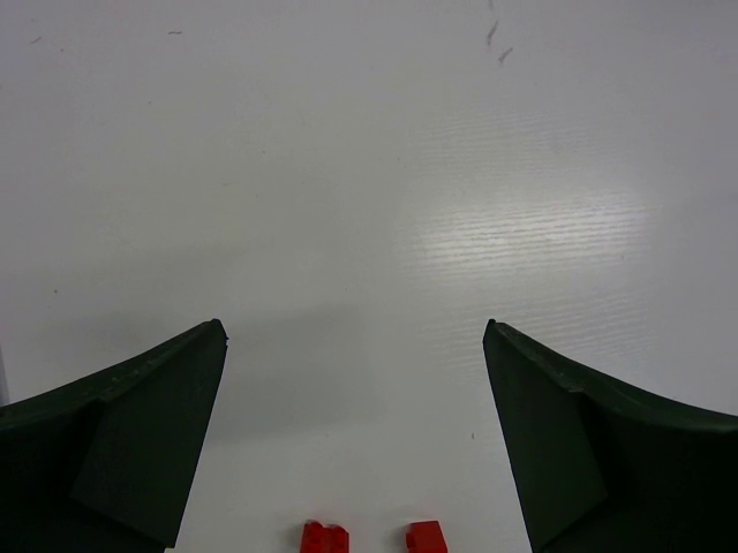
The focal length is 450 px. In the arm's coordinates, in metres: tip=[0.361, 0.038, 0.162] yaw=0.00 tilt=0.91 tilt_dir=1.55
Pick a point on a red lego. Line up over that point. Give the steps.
Red lego: at (429, 530)
Spot straight below the gripper: (356, 312)
Offset right in the image ≈ 0.048 m
Offset up in the image ≈ -0.146 m
Image right, in the arm's axes = (cos(yaw), sin(yaw)) = (cos(0.00), sin(0.00)) = (1.000, 0.000)
Image up, in the arm's axes = (-sin(yaw), cos(yaw)) = (0.000, 1.000)
Move = offset right * image right + offset up * image up = 0.048 * (1.000, 0.000) + (-0.146) * (0.000, 1.000) = (0.048, -0.146) m
Goal = tip + move = (0.361, 0.038) + (0.048, -0.146) = (0.409, -0.108) m
Distance to move = sqrt(0.048^2 + (-0.146)^2) = 0.154 m
Lined up to begin with (within 0.02 m)? 0.154 >= 0.02, so no
